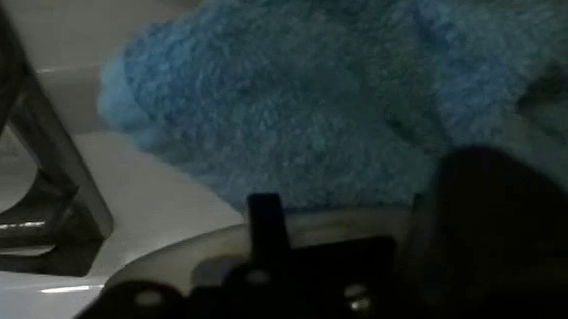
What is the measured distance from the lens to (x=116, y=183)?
14.36 inches

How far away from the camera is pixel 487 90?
0.171 metres

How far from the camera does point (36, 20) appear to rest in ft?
0.716

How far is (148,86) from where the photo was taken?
0.570ft

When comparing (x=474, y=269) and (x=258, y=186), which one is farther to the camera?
(x=258, y=186)

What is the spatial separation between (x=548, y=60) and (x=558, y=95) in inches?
0.52

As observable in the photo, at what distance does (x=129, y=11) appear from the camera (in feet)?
0.726

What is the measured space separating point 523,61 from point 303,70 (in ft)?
0.160

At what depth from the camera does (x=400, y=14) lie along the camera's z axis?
181 mm

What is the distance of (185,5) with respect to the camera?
0.726 ft

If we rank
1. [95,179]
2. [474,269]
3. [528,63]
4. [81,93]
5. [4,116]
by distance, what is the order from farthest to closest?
[95,179], [81,93], [4,116], [528,63], [474,269]

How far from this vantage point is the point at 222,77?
17.3cm

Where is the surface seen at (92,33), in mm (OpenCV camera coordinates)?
(-61, -40, 229)

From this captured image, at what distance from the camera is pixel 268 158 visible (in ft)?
0.599

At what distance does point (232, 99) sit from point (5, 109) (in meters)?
0.091

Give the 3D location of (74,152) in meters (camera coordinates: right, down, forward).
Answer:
(-0.092, -0.003, 0.317)

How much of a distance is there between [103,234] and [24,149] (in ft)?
0.424

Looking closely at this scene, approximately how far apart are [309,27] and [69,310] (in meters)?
0.342

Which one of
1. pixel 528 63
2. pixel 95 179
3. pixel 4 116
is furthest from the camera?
pixel 95 179

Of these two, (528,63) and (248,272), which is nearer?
(248,272)

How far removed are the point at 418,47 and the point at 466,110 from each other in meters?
0.019

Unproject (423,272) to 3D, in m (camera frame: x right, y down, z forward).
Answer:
(0.024, 0.020, 0.131)
